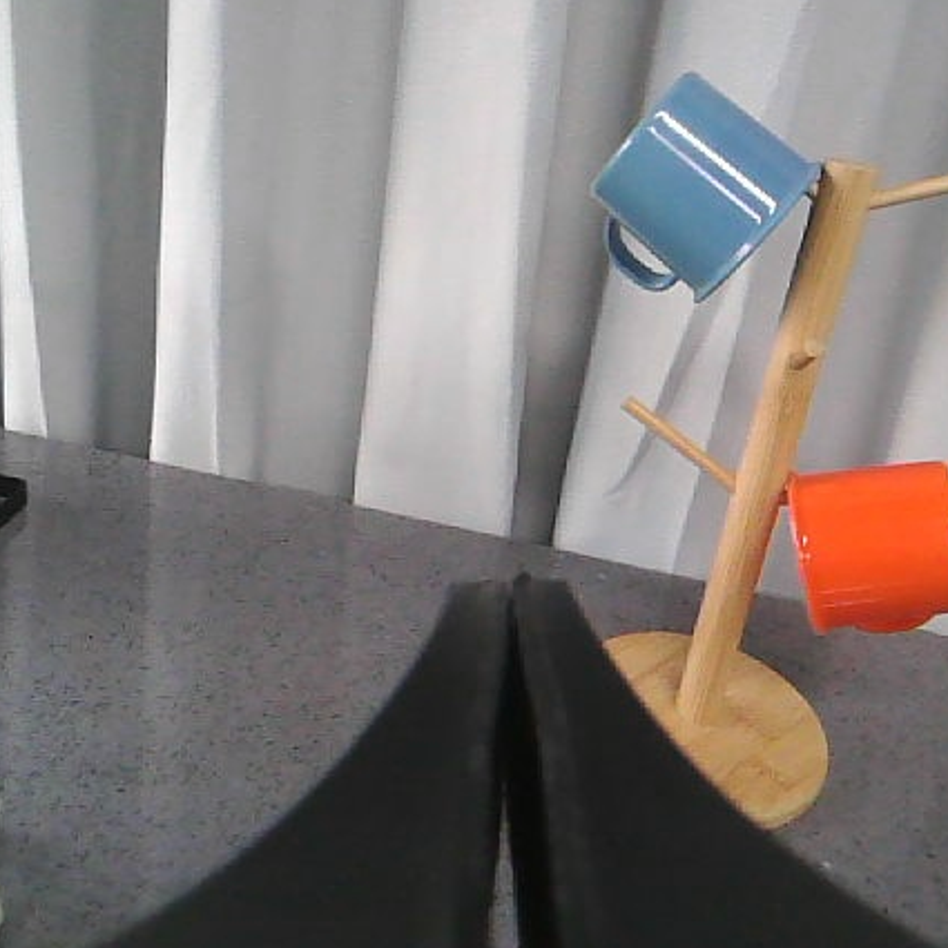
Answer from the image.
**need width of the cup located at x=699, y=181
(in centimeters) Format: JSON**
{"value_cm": 7}

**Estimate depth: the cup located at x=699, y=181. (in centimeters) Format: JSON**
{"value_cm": 43}

